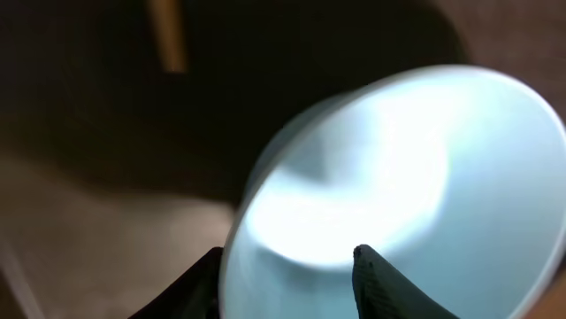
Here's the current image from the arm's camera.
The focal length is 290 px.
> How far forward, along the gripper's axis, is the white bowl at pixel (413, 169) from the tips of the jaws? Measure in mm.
44 millimeters.
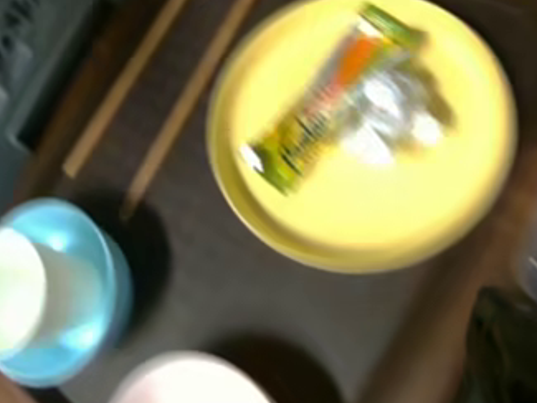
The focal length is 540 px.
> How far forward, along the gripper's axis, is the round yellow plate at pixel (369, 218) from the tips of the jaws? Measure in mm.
216 millimeters.
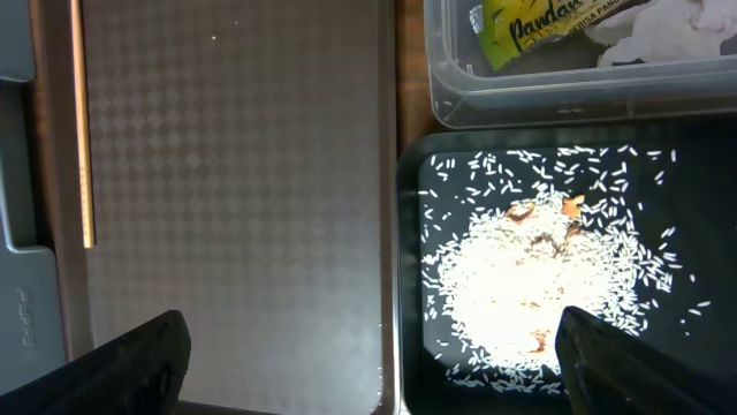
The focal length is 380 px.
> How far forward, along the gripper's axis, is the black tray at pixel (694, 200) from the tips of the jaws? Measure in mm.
134 millimeters.
